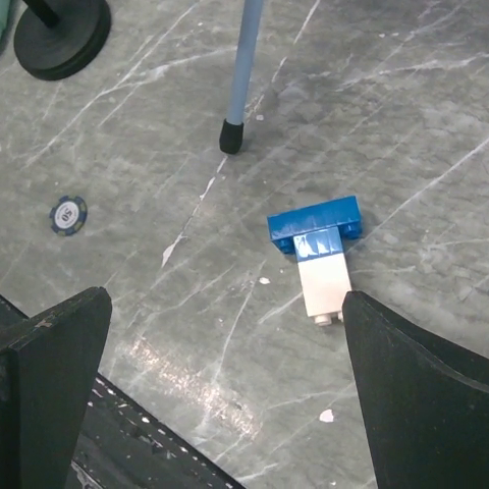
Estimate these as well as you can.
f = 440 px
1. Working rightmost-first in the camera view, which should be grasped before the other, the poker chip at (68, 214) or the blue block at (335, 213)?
The blue block
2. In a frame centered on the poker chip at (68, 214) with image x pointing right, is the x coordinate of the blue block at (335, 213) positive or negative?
Positive
